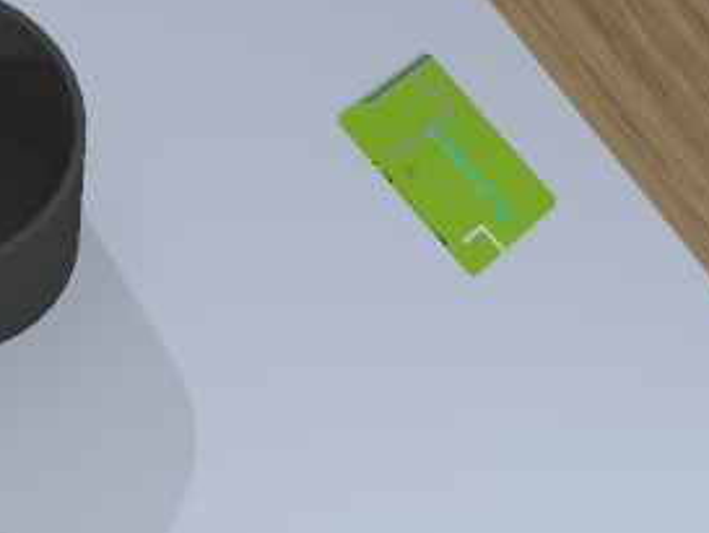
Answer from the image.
What's the z-distance of the point at column 515, row 380 from the camera? (in mm) Leave out the unit.
Answer: 449
How far back from the lens is the point at column 338, row 503? (in mm) Leave out the unit.
Answer: 420
How far off is the point at column 624, row 217 from whoever took this picture? (in mm) Leave out the unit.
Answer: 482
Quick one: how much further out is the point at column 603, row 92 than the point at column 3, row 453? (in mm) Leave out the unit.
Answer: 907
